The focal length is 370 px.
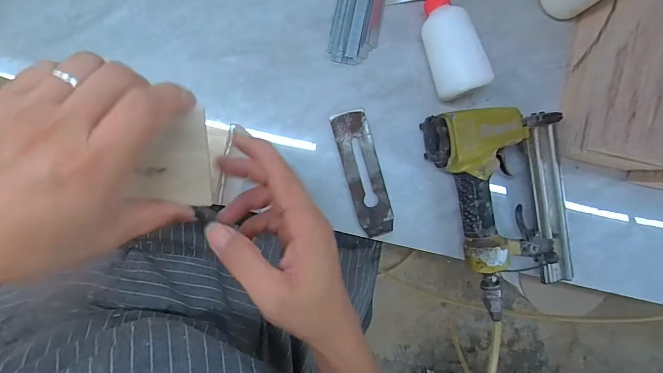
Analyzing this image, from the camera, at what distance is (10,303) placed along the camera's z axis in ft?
1.165

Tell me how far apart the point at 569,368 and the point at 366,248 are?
4.040 feet

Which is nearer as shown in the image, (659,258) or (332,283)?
(332,283)

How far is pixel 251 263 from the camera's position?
233 millimetres

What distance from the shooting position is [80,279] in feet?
1.177

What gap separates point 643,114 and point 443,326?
987mm

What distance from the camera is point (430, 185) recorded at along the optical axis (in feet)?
1.518

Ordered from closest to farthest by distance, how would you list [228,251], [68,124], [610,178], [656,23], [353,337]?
1. [68,124]
2. [228,251]
3. [353,337]
4. [656,23]
5. [610,178]

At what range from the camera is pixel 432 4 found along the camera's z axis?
1.385 feet

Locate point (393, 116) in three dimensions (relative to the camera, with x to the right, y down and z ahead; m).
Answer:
(0.076, -0.086, 0.452)

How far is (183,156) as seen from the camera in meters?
0.244

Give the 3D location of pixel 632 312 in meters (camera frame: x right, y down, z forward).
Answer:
(0.530, 0.221, 0.645)

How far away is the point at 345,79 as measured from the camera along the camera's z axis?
44.4cm

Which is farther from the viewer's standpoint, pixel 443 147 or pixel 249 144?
pixel 443 147

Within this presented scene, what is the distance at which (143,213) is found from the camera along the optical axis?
9.11 inches

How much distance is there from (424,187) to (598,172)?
239 millimetres

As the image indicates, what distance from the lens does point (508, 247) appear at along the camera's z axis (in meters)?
0.436

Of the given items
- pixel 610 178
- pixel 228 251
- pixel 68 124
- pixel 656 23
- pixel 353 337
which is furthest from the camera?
pixel 610 178

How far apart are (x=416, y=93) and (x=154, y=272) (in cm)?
36.2

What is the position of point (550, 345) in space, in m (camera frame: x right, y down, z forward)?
(0.748, 0.545, 1.254)

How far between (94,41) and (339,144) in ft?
0.979

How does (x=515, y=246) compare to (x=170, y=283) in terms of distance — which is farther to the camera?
(x=515, y=246)

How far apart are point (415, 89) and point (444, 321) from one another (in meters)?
0.960
